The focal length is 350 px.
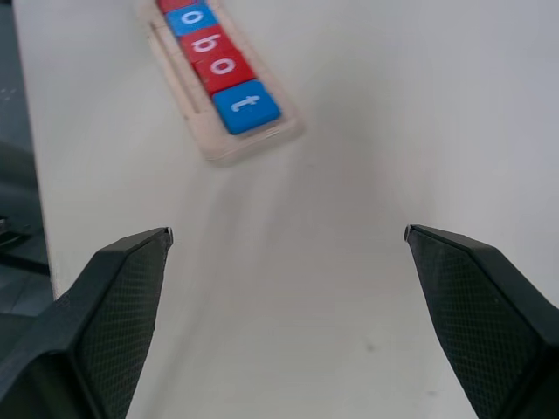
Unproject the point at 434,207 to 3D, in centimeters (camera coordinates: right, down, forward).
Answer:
(8.1, -0.1, 17.5)

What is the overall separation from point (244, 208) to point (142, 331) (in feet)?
0.369

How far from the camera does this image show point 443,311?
3.27 inches

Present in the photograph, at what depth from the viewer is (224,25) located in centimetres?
25.7

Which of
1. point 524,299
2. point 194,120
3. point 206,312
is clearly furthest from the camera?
point 194,120

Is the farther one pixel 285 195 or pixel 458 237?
pixel 285 195

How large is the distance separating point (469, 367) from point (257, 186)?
139mm

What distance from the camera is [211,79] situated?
0.747 ft

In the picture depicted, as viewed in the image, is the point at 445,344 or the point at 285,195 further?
the point at 285,195

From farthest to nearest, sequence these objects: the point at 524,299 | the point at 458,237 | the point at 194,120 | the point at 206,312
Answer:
the point at 194,120 > the point at 206,312 > the point at 458,237 > the point at 524,299

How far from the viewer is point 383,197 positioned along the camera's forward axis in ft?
0.595

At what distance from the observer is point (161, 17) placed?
0.268 meters

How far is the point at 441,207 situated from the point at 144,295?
0.150m

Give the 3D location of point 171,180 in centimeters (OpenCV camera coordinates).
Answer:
(-6.0, -1.7, 19.9)

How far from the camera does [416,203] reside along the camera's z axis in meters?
0.177

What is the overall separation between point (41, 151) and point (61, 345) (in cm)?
21.2

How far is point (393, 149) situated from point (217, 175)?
10.1 centimetres

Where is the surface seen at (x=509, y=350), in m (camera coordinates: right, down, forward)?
(0.042, 0.025, 0.061)

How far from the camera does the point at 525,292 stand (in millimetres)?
63

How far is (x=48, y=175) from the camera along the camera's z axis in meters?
0.210

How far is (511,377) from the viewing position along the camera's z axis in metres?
0.061

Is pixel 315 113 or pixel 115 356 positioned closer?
pixel 115 356
